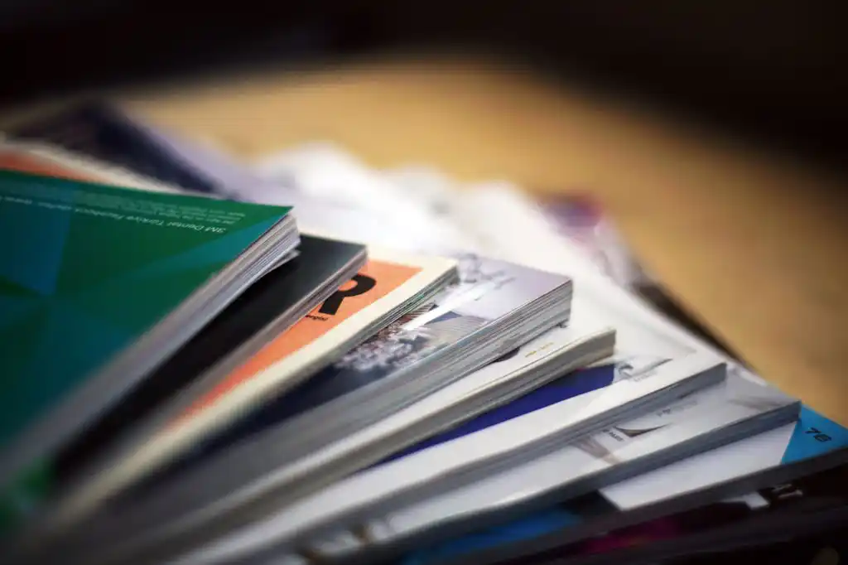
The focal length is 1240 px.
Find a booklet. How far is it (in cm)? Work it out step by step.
Pixel: (256, 372)
Edges: (42, 524), (450, 259)
Size in the image = sqrt((450 - 42)**2 + (524 - 259)**2) = 487 px
True size ~ 18.0 cm
Distance = focal length * true size / size in the image = 1240 * 18.0 / 487 = 45.8 cm
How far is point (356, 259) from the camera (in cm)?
53.3
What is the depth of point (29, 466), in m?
0.40
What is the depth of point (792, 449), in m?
0.50
